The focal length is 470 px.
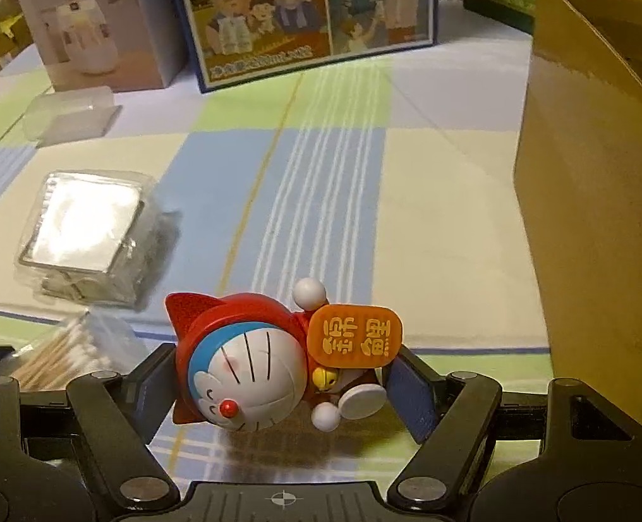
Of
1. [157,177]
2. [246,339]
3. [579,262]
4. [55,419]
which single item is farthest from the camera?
[157,177]

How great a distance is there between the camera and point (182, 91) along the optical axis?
0.376 m

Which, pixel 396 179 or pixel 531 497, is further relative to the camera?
pixel 396 179

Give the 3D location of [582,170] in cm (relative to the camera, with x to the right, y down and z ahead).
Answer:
(9.7, -3.2, 15.4)

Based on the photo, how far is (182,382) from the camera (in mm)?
122

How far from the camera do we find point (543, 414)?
0.084 meters

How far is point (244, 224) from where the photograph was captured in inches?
10.37

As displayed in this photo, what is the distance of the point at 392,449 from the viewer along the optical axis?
6.87 inches

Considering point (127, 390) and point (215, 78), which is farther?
point (215, 78)

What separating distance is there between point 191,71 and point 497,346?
35.1 cm

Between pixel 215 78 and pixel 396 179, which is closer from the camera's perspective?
pixel 396 179

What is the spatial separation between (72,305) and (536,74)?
10.62 inches

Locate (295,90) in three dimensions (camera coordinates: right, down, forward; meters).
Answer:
(-0.019, -0.135, 0.358)

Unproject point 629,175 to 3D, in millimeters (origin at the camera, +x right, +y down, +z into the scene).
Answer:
(90, -23, 114)

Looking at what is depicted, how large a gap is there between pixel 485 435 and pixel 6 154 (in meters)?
0.429

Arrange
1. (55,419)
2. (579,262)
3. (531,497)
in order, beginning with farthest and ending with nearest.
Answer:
(579,262) > (55,419) > (531,497)

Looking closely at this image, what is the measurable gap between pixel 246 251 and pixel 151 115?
0.181 m

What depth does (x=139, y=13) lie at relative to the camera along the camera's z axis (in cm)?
32.7

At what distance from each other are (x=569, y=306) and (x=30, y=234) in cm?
26.6

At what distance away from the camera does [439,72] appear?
36.1 centimetres

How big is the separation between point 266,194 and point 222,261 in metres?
0.055

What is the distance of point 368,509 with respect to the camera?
0.056 metres

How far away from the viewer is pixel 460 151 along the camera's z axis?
0.952 ft
